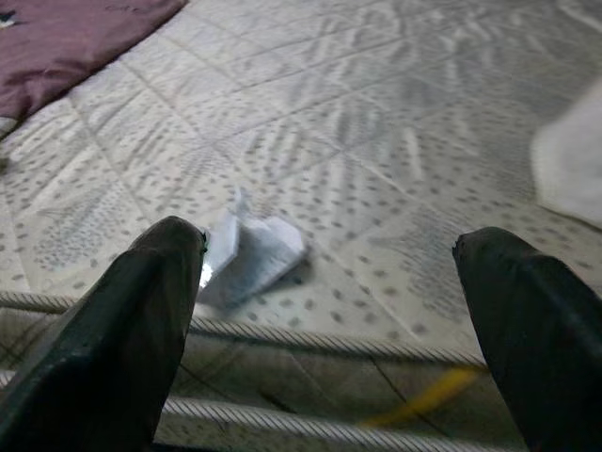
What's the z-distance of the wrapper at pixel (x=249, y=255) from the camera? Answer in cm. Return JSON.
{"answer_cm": 27.6}

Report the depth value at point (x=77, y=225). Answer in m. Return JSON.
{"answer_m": 0.347}

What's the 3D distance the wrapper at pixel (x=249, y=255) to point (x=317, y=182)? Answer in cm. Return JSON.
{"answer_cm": 12.6}

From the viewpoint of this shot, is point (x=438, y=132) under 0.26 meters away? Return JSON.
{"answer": false}

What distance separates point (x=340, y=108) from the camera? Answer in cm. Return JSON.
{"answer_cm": 47.5}

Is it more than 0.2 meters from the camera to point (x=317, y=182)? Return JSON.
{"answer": true}

